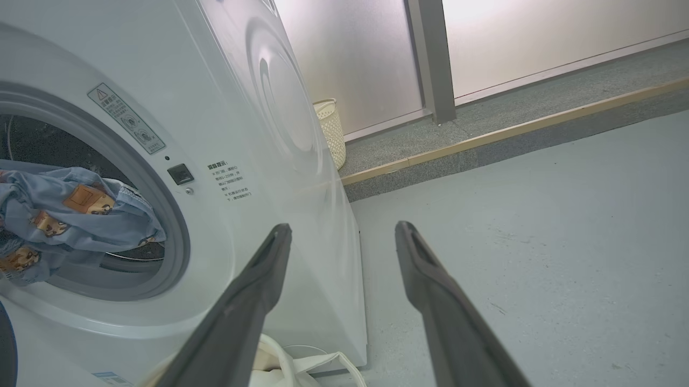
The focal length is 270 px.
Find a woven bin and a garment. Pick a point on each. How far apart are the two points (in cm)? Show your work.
Woven bin: at (331, 128), depth ≈ 95.4 cm
Garment: at (69, 214), depth ≈ 29.1 cm
Gap in the image plane ≈ 37.1 cm
Depth gap = 95.4 − 29.1 = 66.3 cm
Total distance = √(gap in the image plane² + depth gap²) = √(37.1² + 66.3²) = 76.0 cm
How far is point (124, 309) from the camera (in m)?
0.445
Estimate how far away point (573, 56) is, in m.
1.065
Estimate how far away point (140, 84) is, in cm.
23.9
